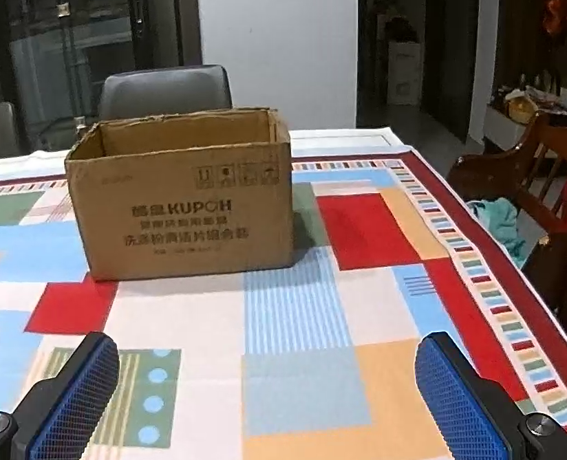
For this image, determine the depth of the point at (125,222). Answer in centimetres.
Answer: That's 42.3 centimetres.
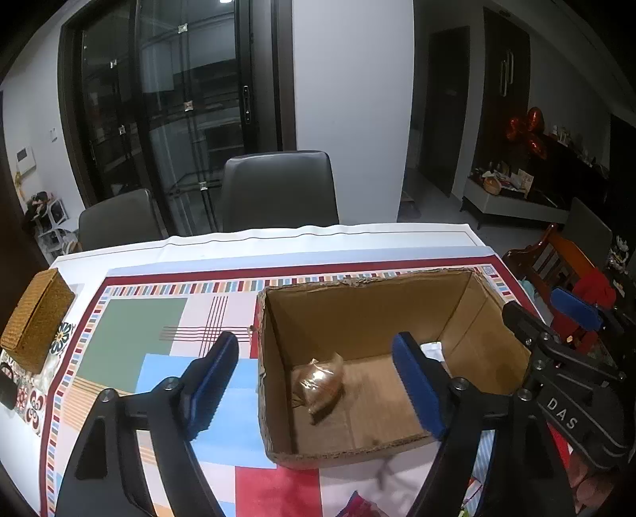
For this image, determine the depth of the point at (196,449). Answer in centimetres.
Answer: That's 21.6 centimetres.
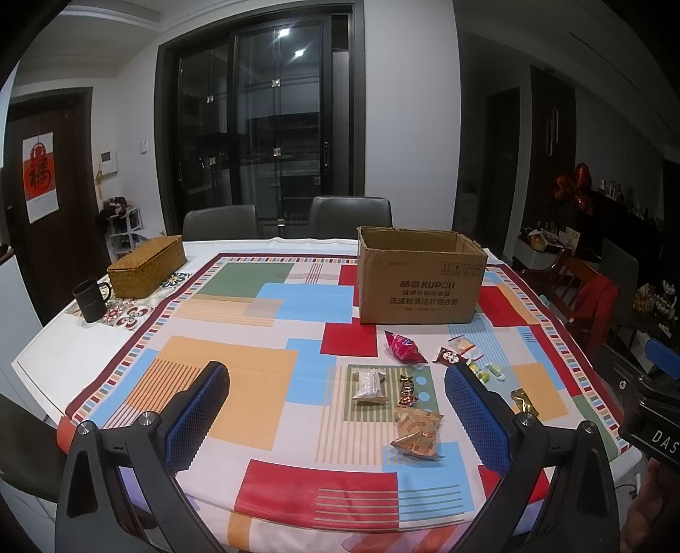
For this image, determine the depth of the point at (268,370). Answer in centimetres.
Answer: That's 39.5 centimetres.
